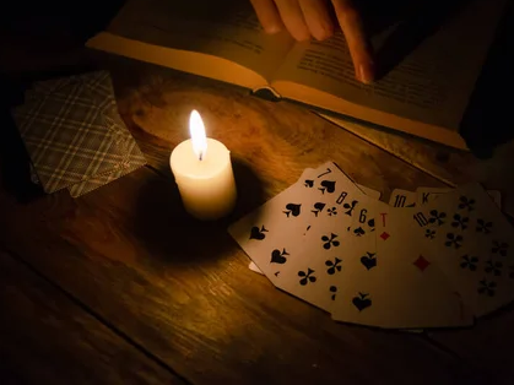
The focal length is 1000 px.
Give me the depth of the fanned playing card seen at [399, 281]. Measure in mm. Answer in JSON.
Answer:
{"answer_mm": 641}
